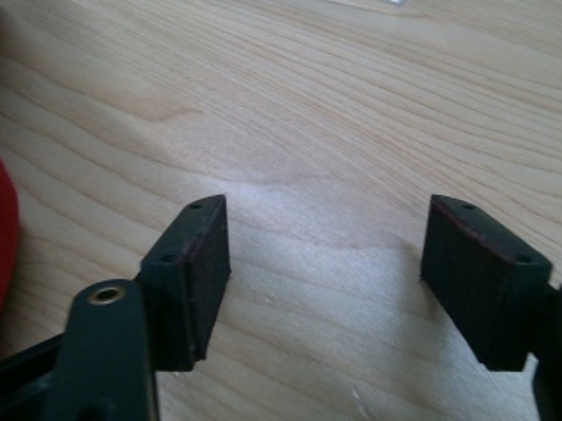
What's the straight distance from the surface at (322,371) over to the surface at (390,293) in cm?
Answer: 2.9 centimeters
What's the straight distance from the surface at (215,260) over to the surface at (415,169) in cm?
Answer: 7.8 centimeters
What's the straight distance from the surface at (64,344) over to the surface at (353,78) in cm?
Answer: 13.2 centimeters
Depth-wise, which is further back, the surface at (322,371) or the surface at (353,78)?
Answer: the surface at (353,78)
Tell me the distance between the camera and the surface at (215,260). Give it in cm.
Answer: 8.5 centimeters
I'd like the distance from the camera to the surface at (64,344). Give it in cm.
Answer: 5.4 centimeters
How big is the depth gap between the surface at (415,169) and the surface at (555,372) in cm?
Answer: 6.6 centimeters
